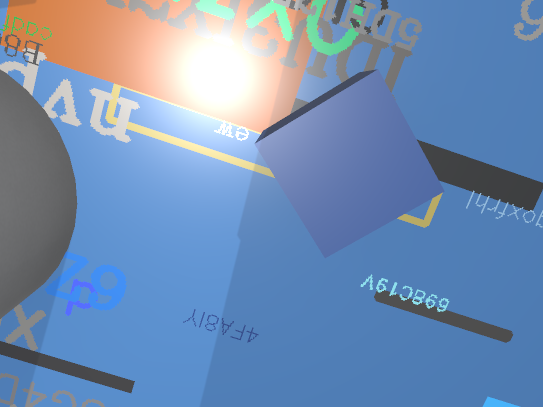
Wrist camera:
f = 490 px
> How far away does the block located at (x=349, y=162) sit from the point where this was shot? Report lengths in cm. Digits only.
10.4
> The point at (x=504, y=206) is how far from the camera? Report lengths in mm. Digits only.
135
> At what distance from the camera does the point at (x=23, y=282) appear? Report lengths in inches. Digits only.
4.8
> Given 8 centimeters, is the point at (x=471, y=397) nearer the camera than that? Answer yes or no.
no
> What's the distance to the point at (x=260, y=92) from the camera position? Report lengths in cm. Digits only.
13.1
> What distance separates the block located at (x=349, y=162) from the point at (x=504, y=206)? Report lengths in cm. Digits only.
5.9
